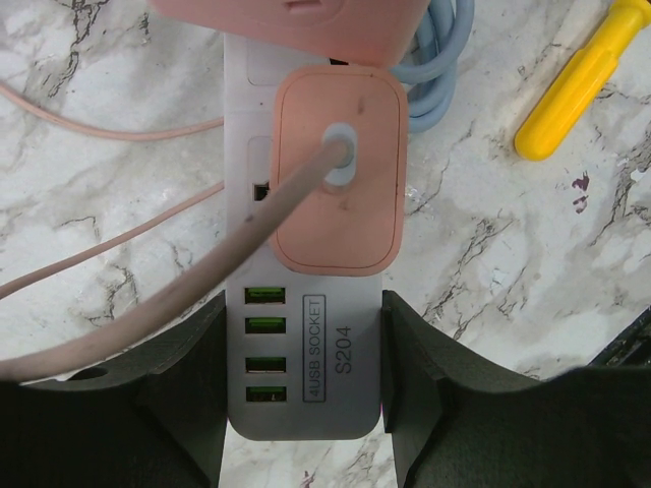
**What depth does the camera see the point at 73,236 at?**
174 mm

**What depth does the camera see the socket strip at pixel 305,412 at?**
124 mm

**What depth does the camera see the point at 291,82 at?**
83 mm

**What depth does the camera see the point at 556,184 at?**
207 mm

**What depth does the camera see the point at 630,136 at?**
208 mm

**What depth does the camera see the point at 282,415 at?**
124 mm

